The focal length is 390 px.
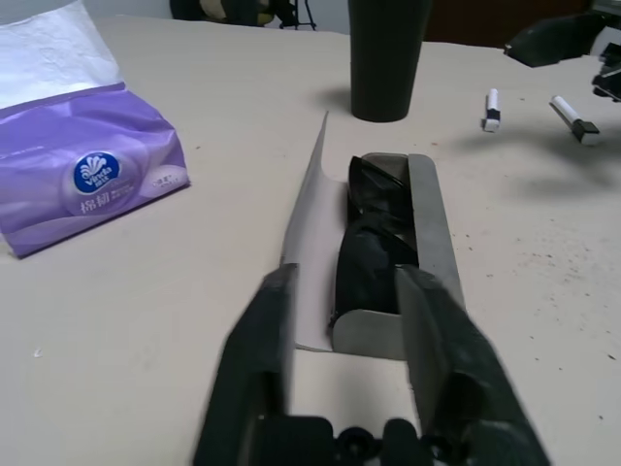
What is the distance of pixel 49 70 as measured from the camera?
23.2 centimetres

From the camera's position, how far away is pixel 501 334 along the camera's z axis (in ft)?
0.57

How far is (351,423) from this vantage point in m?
0.14

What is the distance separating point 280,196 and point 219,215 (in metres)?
0.04

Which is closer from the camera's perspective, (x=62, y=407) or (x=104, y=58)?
(x=62, y=407)

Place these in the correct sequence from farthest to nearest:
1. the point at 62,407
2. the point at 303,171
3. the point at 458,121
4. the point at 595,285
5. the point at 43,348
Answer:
the point at 458,121, the point at 303,171, the point at 595,285, the point at 43,348, the point at 62,407

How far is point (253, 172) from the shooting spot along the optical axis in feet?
0.98

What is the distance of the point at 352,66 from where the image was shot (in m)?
0.36

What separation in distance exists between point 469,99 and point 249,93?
0.826 feet

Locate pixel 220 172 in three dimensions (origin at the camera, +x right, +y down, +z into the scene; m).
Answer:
(-0.072, -0.049, 0.300)

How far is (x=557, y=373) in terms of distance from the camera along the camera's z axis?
0.16 meters

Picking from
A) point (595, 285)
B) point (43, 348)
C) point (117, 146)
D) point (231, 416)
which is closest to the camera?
point (231, 416)

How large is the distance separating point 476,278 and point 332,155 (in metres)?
0.16

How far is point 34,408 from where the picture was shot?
149 mm

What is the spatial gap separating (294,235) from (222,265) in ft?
0.14

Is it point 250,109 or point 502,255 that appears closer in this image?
point 502,255

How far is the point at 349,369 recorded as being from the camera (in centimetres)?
16.1

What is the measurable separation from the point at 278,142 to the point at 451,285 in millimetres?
227

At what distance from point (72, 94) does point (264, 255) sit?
163mm

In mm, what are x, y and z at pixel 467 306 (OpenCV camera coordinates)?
(77, 36, 188)

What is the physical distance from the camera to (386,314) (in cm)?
15.3

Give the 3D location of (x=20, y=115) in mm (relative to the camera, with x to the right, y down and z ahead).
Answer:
(-173, -71, 223)
